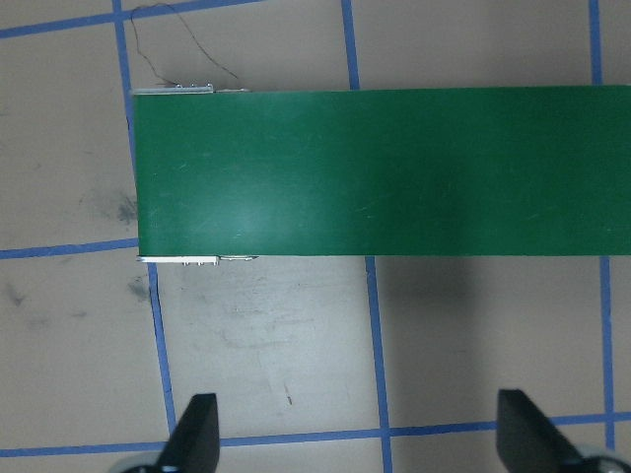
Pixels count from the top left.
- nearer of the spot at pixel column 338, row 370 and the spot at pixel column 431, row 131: The spot at pixel column 431, row 131.
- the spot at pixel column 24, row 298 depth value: 52 cm.
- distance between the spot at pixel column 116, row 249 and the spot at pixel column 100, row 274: 3 cm.
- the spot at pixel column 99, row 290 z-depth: 51 cm.
